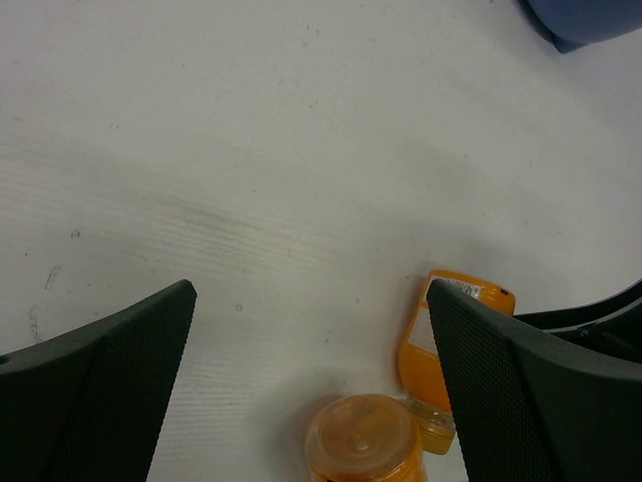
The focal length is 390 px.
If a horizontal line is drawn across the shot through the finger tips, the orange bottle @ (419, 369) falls below it.
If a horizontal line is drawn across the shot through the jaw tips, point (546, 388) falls below it.
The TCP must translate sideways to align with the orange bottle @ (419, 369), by 6.9 centimetres to the right.
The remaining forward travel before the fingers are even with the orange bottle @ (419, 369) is 2.8 centimetres.
